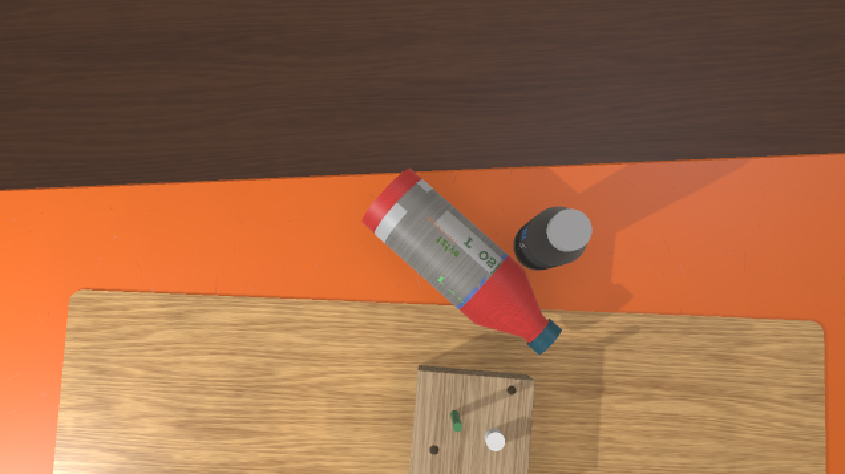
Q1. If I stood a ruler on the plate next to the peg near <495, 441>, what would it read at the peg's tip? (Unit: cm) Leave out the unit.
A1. 1.6

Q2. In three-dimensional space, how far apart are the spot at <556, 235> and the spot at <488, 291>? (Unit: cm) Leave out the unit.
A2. 9.3

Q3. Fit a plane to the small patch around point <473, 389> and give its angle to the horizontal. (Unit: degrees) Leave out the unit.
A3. 0

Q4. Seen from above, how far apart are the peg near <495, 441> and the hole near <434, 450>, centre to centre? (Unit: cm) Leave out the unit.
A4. 5.1

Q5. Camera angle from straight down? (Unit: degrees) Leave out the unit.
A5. 6

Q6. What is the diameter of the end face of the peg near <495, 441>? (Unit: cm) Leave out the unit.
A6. 1.5

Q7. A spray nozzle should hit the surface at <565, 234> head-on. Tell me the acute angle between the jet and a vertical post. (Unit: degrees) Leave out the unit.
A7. 0

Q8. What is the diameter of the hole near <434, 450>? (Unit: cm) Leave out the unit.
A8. 0.8

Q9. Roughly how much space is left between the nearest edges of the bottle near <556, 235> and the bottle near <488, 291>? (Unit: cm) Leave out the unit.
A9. 0.7

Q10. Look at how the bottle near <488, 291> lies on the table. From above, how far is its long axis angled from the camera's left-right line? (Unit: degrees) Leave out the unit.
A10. 42

